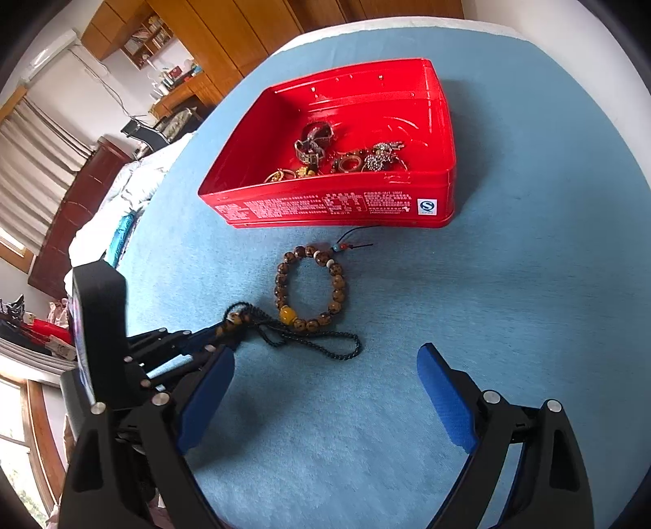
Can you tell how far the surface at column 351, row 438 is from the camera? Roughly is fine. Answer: ~0.15 m.
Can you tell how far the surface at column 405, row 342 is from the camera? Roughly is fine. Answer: ~0.17 m.
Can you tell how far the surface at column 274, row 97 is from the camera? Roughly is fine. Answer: ~0.30 m.
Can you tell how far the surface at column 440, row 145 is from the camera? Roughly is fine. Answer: ~0.22 m.
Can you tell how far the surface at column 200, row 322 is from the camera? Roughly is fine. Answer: ~0.24 m.
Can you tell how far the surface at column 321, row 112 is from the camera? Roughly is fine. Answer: ~0.32 m.
